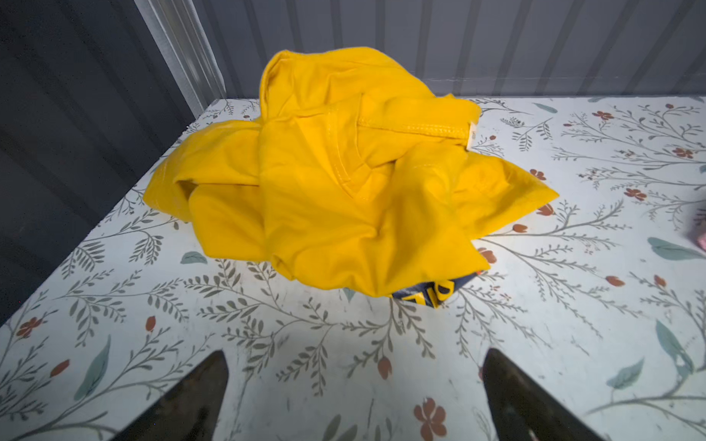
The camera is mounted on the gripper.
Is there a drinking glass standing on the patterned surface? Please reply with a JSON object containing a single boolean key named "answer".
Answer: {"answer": false}
Estimate the distance from the camera to pixel (203, 237). Report lengths in m.
Answer: 0.166
If you measured straight from pixel (103, 124) to the point near (471, 133) with a ruler, what would you get (m)?
Answer: 0.360
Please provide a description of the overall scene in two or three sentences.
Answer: A crumpled yellow piece of fabric lies on a white surface decorated with leafy branches and reddish flowers, with a small part of a dark blue and yellow item showing beneath it. Dark, ribbed panels stand behind the surface and along its left side. Two blurred dark shapes, which appear to be the gripper's fingers, extend into the view from the bottom edge.
Pixel (103, 124) vs the point near (471, 133), which is nearer the lens?
Answer: point near (471, 133)
Tell me the distance from the viewpoint to pixel (459, 138). Report lengths in m.
Answer: 0.171
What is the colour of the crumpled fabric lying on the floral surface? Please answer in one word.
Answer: Yellow
